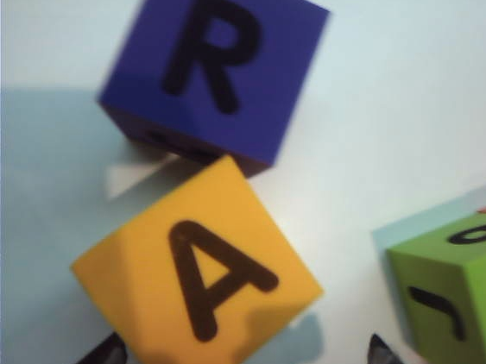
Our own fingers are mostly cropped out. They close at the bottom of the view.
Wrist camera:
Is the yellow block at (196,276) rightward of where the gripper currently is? no
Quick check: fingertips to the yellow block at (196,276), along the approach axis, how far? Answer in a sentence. The along-axis distance from the fingertips to the yellow block at (196,276) works out to 0.009 meters.
